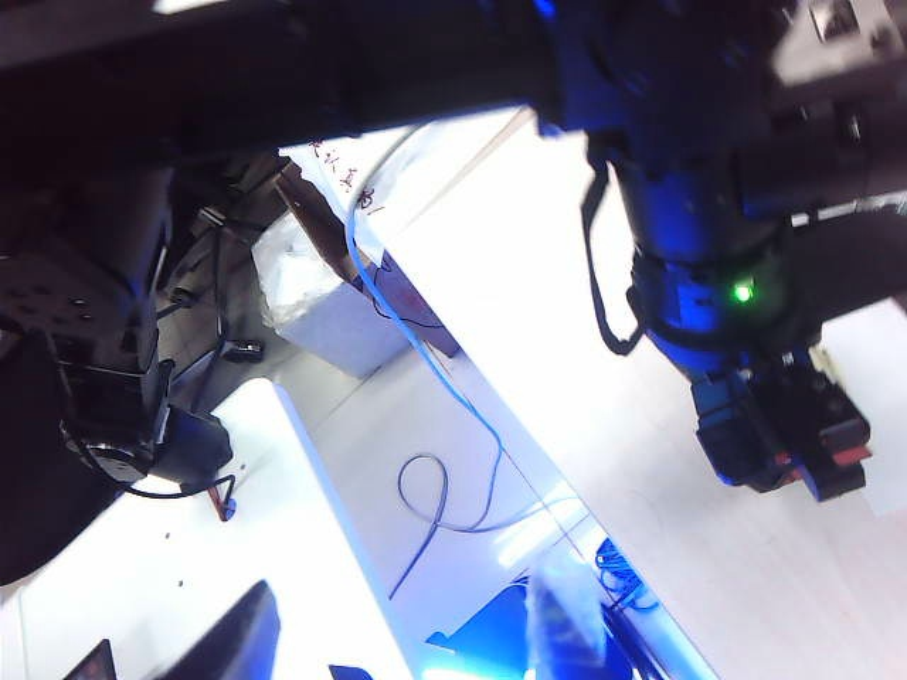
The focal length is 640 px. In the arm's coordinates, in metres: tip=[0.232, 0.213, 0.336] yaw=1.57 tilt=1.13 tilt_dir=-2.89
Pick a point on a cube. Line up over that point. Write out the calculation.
Cube: at (852, 455)
Going straight down, the gripper lands: below the image
Error right in the image ~ 0.074 m
Error up in the image ~ 0.069 m
Image right, in the arm's axes = (cos(yaw), sin(yaw)) = (cos(1.57), sin(1.57)) = (0.001, 1.000)
Image up, in the arm's axes = (-sin(yaw), cos(yaw)) = (-1.000, 0.001)
Move = error right * image right + error up * image up = 0.074 * (0.001, 1.000) + 0.069 * (-1.000, 0.001) = (-0.069, 0.074) m
Target = tip + move = (0.232, 0.213) + (-0.069, 0.074) = (0.163, 0.287) m
Distance to move = sqrt((-0.069)**2 + 0.074**2) = 0.101 m
Lined up before moving (within 0.02 m)? 0.101 >= 0.02, so no
